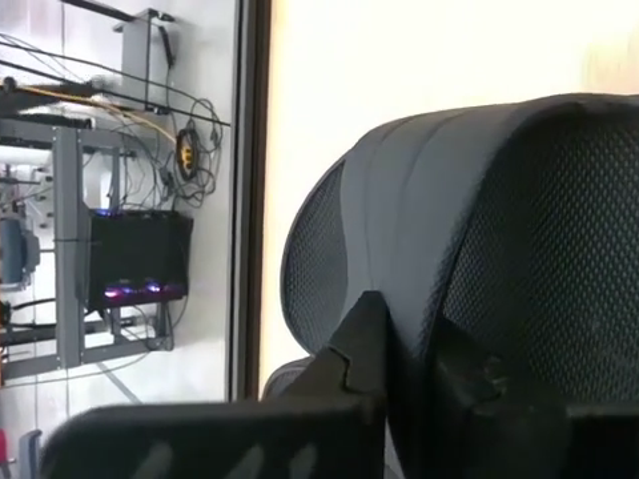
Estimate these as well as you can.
From this vantage point, how far off is the black slide at pixel (571, 228)? No need to be exact. 95 millimeters
camera-to-point (12, 256) minus camera-to-point (277, 24)? No need to be exact. 2044 millimeters
Depth estimate for point (345, 224), please. No need to be exact. 130 millimeters
Depth of point (7, 280) from the viewer? No need to be exact. 2330 millimeters
Is point (140, 120) farther from the camera than point (478, 309), or is it the other way around? point (140, 120)
Between the black slide at pixel (571, 228) and point (345, 224), what's the distance? No need to be exact. 62 millimeters
